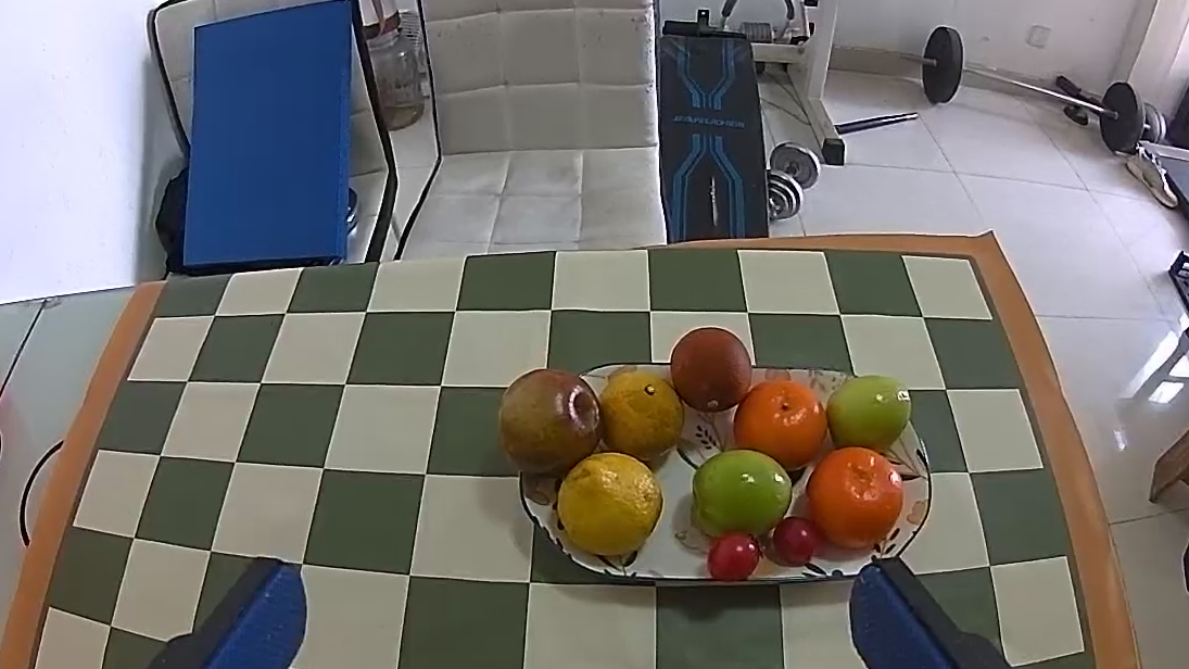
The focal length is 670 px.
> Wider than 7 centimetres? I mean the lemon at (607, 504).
no
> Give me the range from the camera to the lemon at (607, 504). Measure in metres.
Depth: 0.365 metres.
